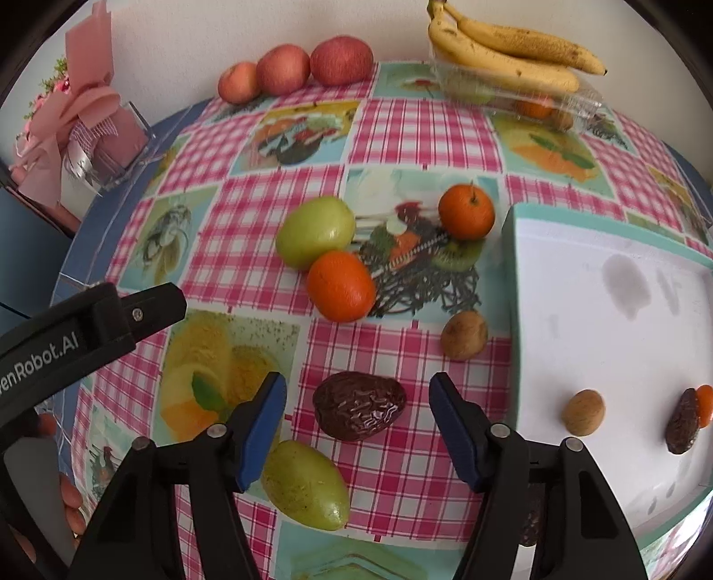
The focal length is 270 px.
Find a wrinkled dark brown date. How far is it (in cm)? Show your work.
Pixel: (355, 405)
Edge pixels: (313, 406), (404, 406)
Size in pixels = 404 - 313 = 91 px
Physical size ≈ 4.4 cm
Depth = focal length × physical size / size in pixels = 270 × 4.4 / 91 = 13.1 cm
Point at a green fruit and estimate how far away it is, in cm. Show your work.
Pixel: (323, 224)
Edge pixels: (277, 252), (350, 210)
Size in pixels = √((350 - 277)² + (252 - 210)²) = 84 px
Physical size ≈ 5.0 cm
Depth = focal length × physical size / size in pixels = 270 × 5.0 / 84 = 16.1 cm
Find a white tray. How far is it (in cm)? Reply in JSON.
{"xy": [553, 279], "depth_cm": 14.2}
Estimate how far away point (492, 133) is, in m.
0.188
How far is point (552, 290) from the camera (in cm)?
14.0
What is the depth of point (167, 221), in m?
0.231
